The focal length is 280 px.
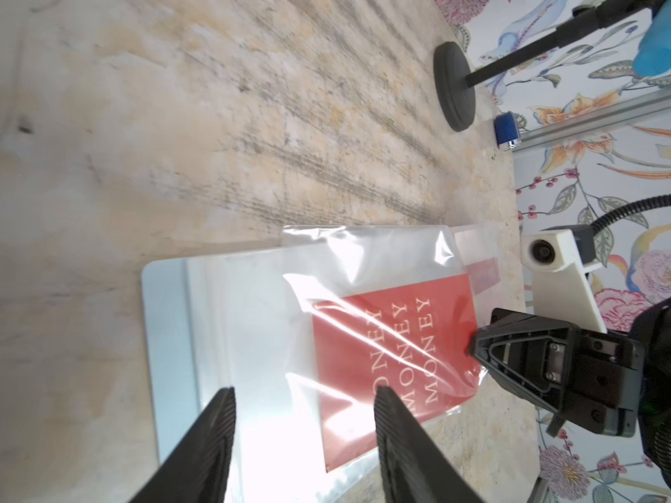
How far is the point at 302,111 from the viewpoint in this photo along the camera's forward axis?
187 millimetres

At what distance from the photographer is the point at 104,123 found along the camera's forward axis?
101 millimetres

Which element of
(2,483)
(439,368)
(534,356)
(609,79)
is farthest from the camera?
(609,79)

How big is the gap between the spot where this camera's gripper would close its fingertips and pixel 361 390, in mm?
85

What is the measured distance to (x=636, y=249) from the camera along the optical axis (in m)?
0.631

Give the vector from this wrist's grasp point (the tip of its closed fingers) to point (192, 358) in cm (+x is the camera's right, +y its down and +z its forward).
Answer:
(-5.4, -0.4, 2.5)

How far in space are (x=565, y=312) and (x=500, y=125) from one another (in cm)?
45.9

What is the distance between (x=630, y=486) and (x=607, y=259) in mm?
405

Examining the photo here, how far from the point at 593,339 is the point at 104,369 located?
311mm

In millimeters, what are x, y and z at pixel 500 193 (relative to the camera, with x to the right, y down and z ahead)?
(318, -108, 586)

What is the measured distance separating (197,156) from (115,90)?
3.8 cm

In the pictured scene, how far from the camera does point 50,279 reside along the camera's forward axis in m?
0.087

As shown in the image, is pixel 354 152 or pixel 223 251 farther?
pixel 354 152

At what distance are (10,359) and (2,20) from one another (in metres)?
0.105

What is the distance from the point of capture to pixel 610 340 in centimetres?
23.0

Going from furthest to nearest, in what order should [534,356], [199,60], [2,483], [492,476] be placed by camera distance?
[492,476]
[534,356]
[199,60]
[2,483]

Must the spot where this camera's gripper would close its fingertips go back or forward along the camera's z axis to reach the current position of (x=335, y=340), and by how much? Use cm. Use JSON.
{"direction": "forward", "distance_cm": 7.2}

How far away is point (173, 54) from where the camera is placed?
124 mm

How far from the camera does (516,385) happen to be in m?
0.229

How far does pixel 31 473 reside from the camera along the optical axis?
8.1cm

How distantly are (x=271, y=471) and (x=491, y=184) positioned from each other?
0.555m

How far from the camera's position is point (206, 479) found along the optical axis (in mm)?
69

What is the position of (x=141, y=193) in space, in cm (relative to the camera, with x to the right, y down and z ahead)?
(-8.2, -2.3, 11.0)

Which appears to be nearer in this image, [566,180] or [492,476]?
[492,476]

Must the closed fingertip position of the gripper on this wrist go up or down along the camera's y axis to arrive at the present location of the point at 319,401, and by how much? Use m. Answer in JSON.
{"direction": "down", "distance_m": 0.030}

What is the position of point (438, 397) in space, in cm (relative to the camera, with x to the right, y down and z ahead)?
(7.1, 9.5, 20.8)

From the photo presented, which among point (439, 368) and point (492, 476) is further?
point (492, 476)
